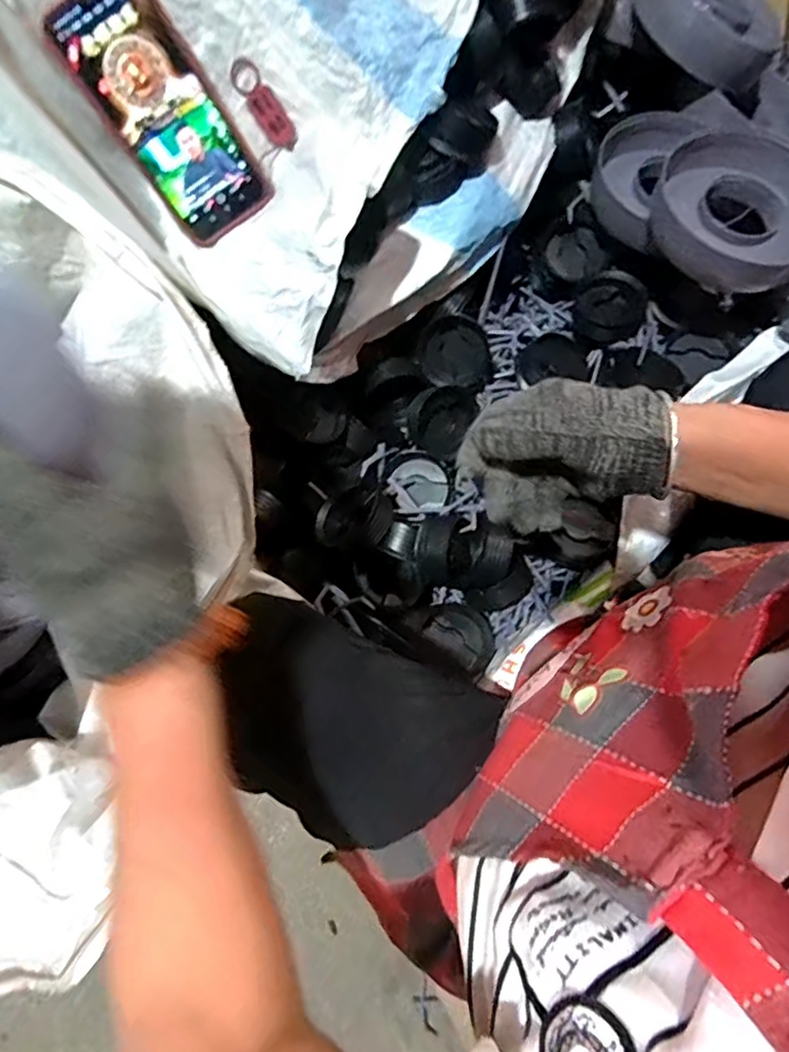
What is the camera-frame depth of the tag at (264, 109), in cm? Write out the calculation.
Edges: (234, 60), (292, 149)
Real span across the view ≈ 8.6 cm
Span in the image = √((292 - 234)² + (149 - 60)²) = 106 px
Focal length ≈ 600 px
Depth = focal length × real span / span in the image = 600 × 8.6 / 106 = 48.7 cm
